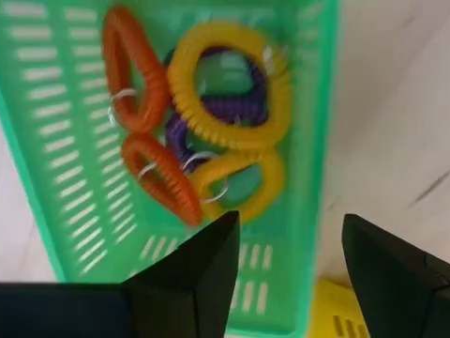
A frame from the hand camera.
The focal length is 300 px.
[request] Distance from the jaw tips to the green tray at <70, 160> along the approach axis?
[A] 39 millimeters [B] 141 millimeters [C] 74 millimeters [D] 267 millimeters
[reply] A
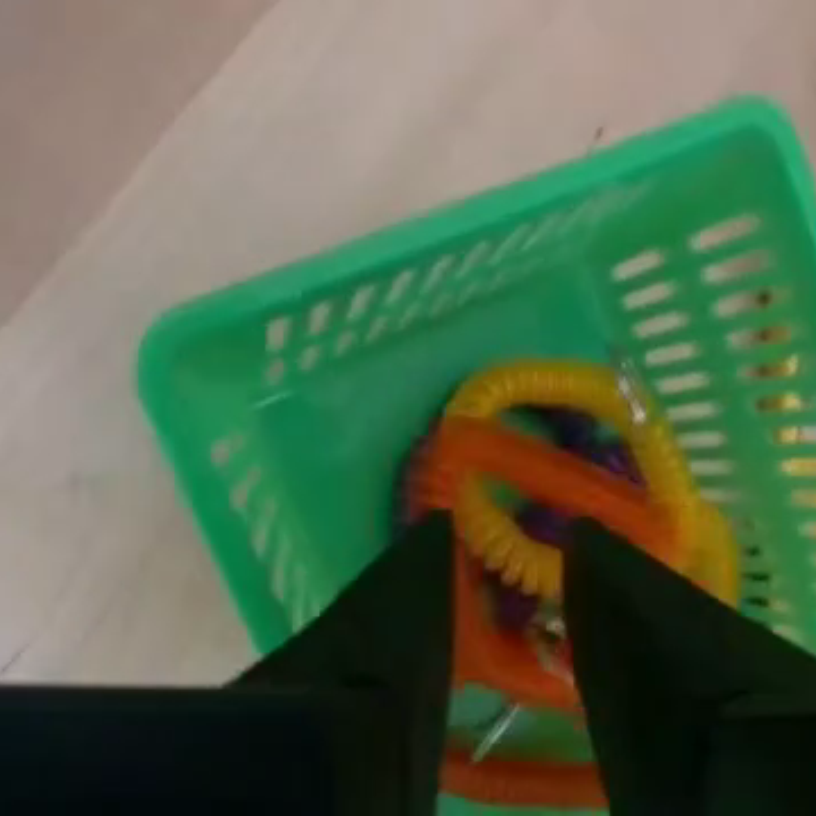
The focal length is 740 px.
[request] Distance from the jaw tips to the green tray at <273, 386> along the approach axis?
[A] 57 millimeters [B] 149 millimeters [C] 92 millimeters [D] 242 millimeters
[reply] A
